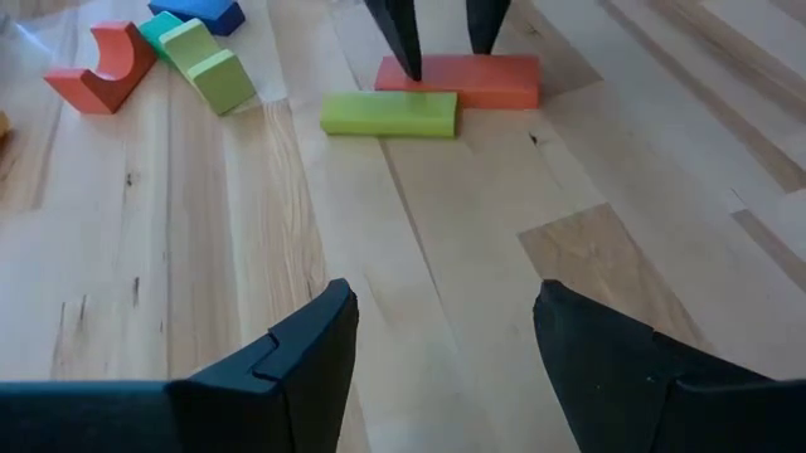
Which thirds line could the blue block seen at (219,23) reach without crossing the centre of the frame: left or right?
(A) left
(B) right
A
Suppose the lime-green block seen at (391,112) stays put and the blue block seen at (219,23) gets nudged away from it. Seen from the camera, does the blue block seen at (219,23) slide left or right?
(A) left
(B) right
A
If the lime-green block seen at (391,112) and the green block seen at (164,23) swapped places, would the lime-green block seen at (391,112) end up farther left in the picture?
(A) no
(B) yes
B
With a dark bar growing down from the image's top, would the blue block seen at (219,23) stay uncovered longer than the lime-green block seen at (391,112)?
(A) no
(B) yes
A
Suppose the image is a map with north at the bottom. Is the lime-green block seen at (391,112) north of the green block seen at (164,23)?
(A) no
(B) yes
B
